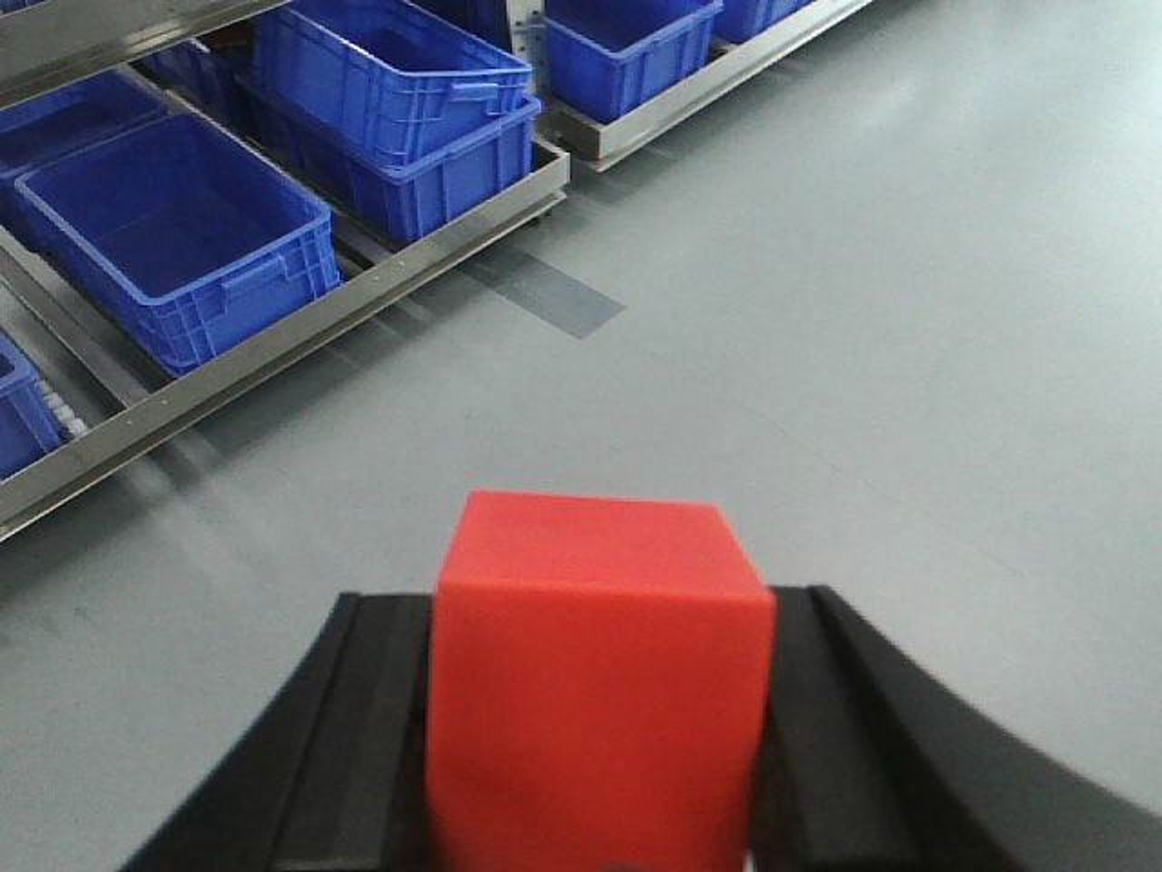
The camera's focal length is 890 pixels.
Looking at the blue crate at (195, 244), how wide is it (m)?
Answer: 0.36
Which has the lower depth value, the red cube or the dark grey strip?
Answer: red cube
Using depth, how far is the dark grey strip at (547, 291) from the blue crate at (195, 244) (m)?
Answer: 0.66
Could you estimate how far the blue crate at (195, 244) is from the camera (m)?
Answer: 1.60
